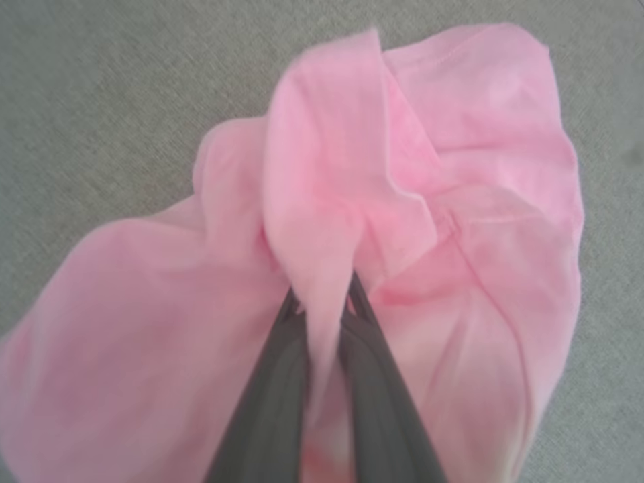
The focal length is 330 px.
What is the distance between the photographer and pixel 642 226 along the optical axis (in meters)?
0.188

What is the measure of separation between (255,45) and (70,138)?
0.087 meters

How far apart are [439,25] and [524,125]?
0.064 m

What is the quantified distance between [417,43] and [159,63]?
4.61 inches

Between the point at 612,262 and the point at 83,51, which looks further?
the point at 612,262

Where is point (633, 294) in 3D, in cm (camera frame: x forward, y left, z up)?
(18.5, -17.4, -3.0)

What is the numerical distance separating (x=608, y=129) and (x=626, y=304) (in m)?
0.098

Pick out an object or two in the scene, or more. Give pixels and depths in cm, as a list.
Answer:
- garment [454,134]: 15.2 cm

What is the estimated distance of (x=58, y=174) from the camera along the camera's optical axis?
133mm

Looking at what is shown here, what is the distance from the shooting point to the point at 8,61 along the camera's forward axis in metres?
0.127

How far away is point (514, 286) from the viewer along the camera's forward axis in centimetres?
14.6

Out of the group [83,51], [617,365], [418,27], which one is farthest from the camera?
[617,365]

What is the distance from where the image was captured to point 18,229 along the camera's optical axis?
13.2cm

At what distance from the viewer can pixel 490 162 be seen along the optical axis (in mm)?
151

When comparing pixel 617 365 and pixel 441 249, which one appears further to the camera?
pixel 617 365

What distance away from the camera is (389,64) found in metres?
0.151

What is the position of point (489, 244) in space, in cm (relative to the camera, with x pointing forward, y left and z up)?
(14.5, -7.3, -0.1)

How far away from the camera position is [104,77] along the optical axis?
5.24 inches
